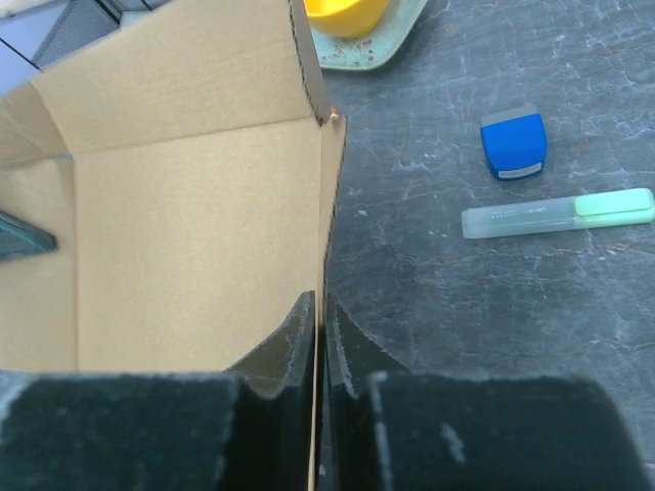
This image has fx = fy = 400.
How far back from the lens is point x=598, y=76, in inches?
12.3 inches
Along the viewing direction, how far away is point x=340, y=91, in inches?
16.6 inches
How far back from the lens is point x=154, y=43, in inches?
7.8 inches
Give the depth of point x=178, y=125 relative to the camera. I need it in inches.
9.0 inches
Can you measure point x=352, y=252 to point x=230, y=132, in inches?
6.2 inches
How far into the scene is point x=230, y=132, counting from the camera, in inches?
8.5 inches
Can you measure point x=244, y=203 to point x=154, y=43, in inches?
3.6 inches
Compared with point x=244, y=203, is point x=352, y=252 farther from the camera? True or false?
true
